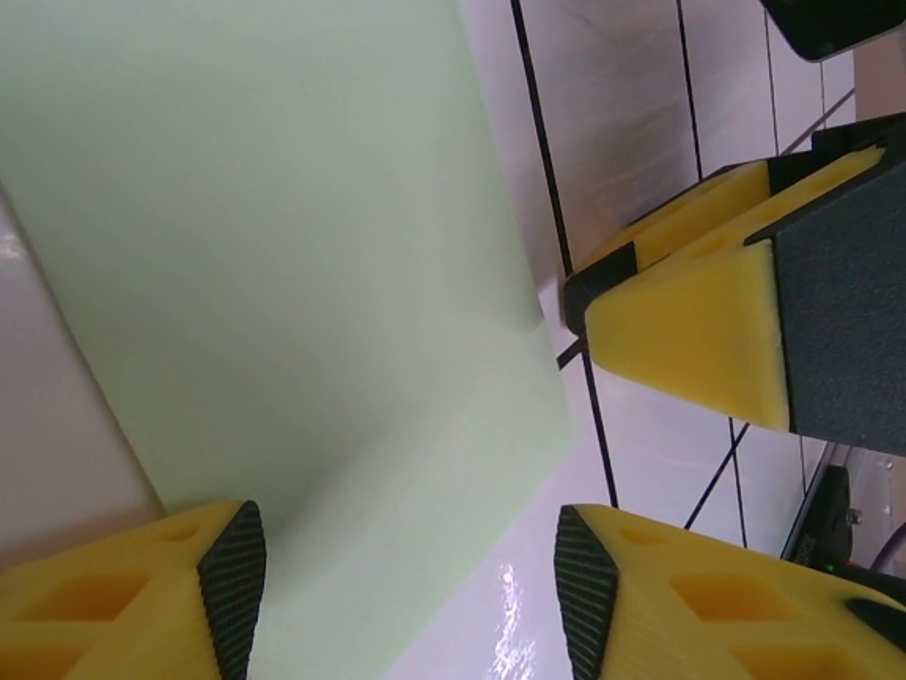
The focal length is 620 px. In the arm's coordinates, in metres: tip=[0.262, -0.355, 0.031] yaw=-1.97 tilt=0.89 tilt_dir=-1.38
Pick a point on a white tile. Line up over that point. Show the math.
White tile: pixel (600, 14)
Where the gripper would land: (313, 497)
Error right in the picture ≈ 0.097 m
Error up in the picture ≈ 0.116 m
Picture right, in the arm's axes = (cos(yaw), sin(yaw)) = (cos(-1.97), sin(-1.97)) = (-0.389, -0.921)
Picture up, in the arm's axes = (-sin(yaw), cos(yaw)) = (0.921, -0.389)
Move = error right × picture right + error up × picture up = 0.097 × (-0.389, -0.921) + 0.116 × (0.921, -0.389) = (0.069, -0.134) m
Goal = tip + move = (0.262, -0.355) + (0.069, -0.134) = (0.331, -0.489) m
Distance to move = √(0.069² + (-0.134)²) = 0.151 m
Lined up before moving (within 0.02 m)? 0.151 ≥ 0.02, so no
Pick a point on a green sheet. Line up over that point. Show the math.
Green sheet: pixel (230, 120)
Where the gripper would land: (313, 497)
Error right in the picture ≈ -0.017 m
Error up in the picture ≈ 0.063 m
Picture right, in the arm's axes = (cos(yaw), sin(yaw)) = (cos(-1.97), sin(-1.97)) = (-0.389, -0.921)
Picture up, in the arm's axes = (-sin(yaw), cos(yaw)) = (0.921, -0.389)
Move = error right × picture right + error up × picture up = -0.017 × (-0.389, -0.921) + 0.063 × (0.921, -0.389) = (0.065, -0.009) m
Goal = tip + move = (0.262, -0.355) + (0.065, -0.009) = (0.327, -0.364) m
Distance to move = √(0.065² + (-0.009)²) = 0.066 m
Lined up before moving (within 0.02 m)? 0.066 ≥ 0.02, so no
